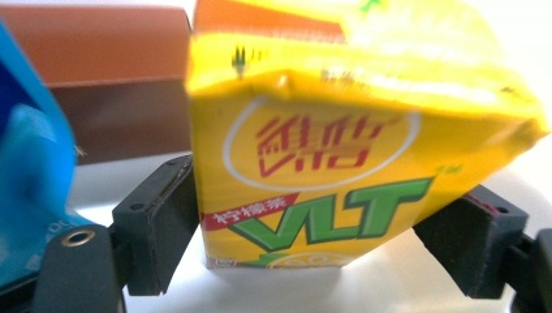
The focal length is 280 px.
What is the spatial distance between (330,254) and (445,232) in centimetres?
3.8

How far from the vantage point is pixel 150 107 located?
119mm

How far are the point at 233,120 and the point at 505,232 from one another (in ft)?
0.222

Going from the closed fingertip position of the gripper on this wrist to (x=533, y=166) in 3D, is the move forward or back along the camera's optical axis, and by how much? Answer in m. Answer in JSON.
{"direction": "forward", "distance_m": 0.080}

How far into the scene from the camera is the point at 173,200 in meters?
0.074

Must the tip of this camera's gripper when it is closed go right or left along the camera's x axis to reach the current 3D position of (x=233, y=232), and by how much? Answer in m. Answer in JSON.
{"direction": "left", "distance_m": 0.021}

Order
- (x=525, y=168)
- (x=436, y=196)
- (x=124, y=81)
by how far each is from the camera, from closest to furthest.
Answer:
(x=436, y=196)
(x=124, y=81)
(x=525, y=168)

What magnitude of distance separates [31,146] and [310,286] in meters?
0.112

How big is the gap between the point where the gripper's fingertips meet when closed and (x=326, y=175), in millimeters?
62

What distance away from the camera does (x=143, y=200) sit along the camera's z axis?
0.222 feet

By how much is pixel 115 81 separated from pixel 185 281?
0.279 ft

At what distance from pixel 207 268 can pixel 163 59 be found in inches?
3.55

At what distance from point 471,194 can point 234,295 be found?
9.6 cm

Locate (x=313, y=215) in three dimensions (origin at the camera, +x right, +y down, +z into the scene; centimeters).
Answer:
(0.9, 1.4, 6.7)

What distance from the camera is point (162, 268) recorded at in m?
0.069

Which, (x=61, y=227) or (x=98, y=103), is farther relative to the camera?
(x=98, y=103)

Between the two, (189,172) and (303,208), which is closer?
(303,208)

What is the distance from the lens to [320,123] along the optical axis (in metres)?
0.040

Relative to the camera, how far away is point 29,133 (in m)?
0.059

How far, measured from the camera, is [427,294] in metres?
0.131

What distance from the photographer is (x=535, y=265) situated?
59 millimetres

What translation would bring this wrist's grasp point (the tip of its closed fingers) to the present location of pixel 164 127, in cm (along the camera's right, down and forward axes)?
(-6.2, -2.1, 1.8)

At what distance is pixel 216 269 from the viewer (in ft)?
0.407

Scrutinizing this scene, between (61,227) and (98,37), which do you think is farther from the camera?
(98,37)

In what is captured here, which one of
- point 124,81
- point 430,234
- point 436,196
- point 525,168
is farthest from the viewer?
point 525,168

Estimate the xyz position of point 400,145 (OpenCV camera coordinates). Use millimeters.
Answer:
(20, -2, 45)

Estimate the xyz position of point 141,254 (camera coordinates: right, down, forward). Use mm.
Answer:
(-32, 23, 66)
